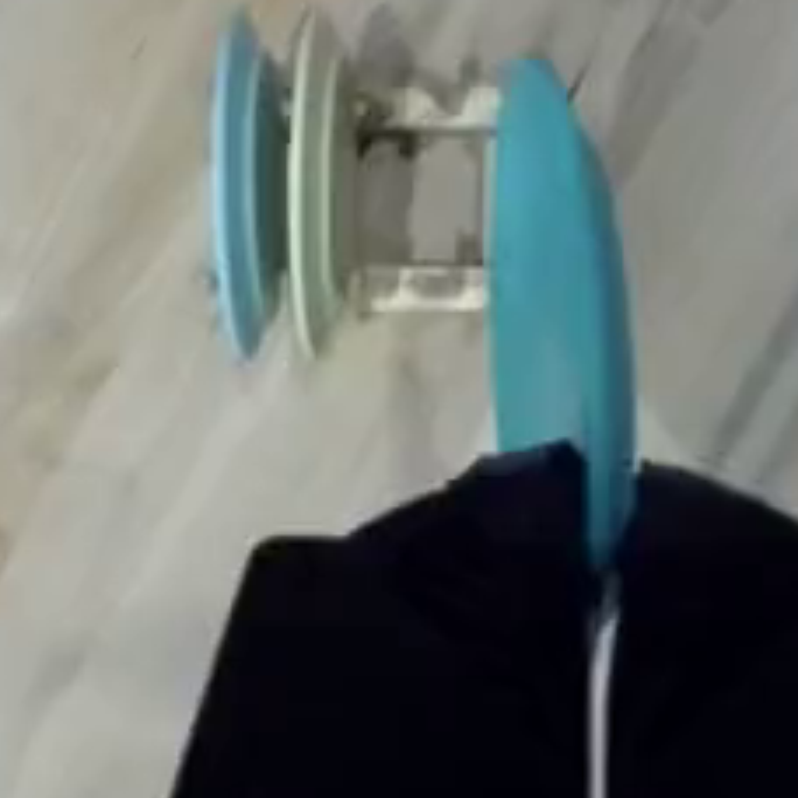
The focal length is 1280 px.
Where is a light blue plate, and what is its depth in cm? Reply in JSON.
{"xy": [243, 99], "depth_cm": 38.1}
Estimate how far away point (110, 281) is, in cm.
50.0
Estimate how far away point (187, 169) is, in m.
0.495
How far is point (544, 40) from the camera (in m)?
0.485
